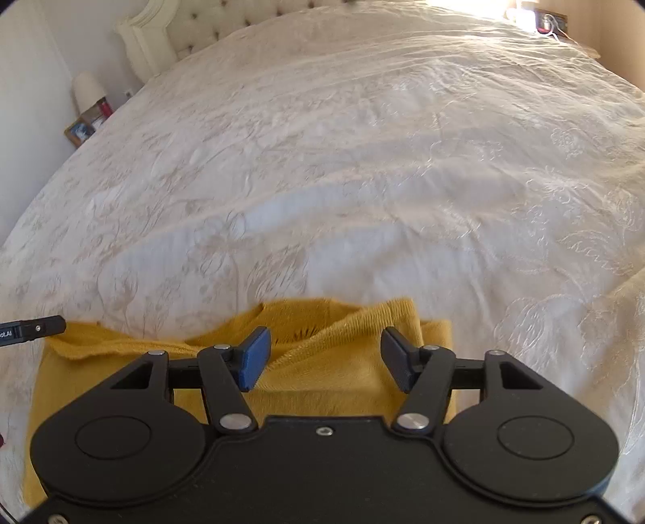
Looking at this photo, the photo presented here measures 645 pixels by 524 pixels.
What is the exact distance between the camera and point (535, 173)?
23.3 centimetres

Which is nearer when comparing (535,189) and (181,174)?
(535,189)

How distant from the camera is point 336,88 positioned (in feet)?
1.557

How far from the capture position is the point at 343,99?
1.412 feet

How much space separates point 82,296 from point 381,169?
1.249 ft

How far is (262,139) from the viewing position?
15.47 inches

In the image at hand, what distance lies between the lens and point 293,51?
2.679ft

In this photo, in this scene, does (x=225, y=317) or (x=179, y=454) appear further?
(x=225, y=317)

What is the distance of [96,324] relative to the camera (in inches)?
9.75

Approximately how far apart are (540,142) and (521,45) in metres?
0.591

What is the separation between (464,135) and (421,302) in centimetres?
22.3

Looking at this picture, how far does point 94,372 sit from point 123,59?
1.880 m

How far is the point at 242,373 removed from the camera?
96 mm

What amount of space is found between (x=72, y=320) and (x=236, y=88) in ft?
2.166

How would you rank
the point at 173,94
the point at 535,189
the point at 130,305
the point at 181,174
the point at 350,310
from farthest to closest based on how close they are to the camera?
1. the point at 173,94
2. the point at 181,174
3. the point at 130,305
4. the point at 535,189
5. the point at 350,310

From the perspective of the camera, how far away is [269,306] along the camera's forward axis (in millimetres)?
210

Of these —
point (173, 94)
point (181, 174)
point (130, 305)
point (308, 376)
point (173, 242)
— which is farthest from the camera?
point (173, 94)

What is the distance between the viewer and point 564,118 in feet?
0.914

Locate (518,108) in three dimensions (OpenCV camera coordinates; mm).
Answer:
(270, -220, 316)

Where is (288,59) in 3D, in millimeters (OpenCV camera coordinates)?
(-117, -622, 751)

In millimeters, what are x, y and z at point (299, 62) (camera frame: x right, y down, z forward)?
(-74, -548, 678)

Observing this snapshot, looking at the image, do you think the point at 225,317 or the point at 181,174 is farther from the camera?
the point at 181,174

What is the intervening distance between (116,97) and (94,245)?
1.708 metres
